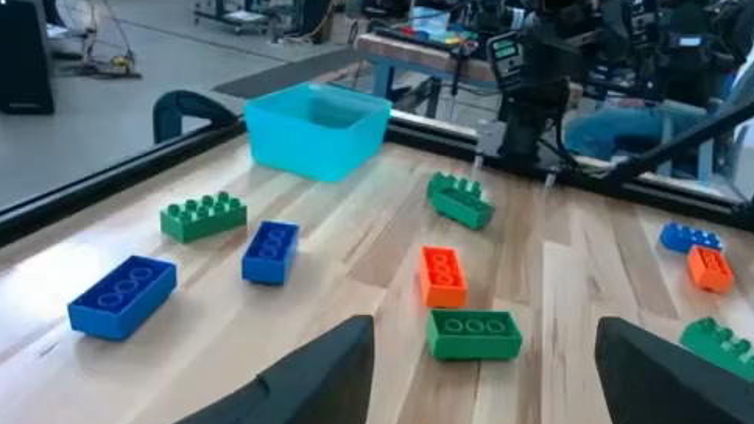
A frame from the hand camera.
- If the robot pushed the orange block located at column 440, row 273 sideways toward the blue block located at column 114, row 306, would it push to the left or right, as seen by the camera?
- Left.
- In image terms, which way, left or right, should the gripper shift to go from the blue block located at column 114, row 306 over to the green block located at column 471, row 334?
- Right.
